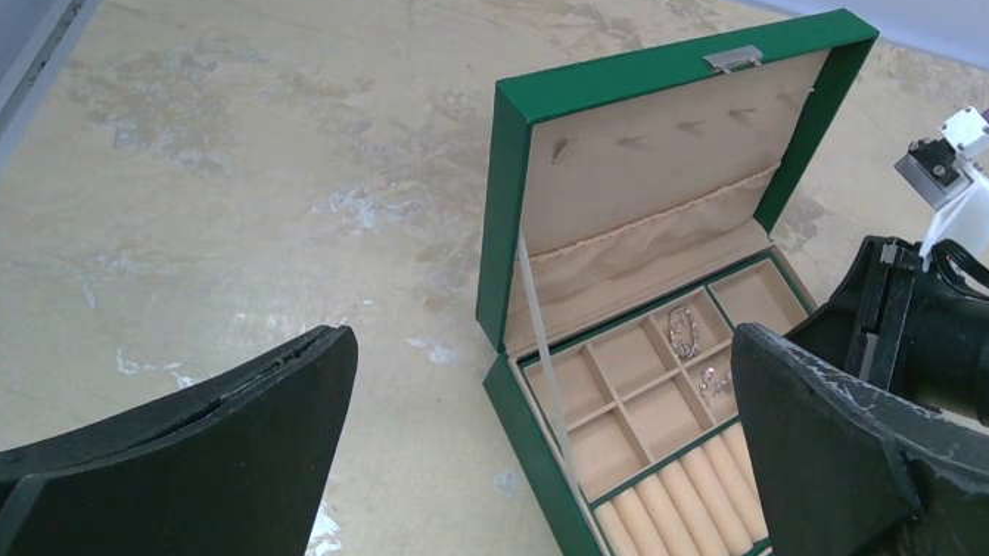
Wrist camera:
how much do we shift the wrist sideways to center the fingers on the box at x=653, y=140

5.0 cm to the right

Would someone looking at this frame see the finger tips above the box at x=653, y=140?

no

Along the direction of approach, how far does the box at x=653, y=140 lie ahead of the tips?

roughly 18.2 cm

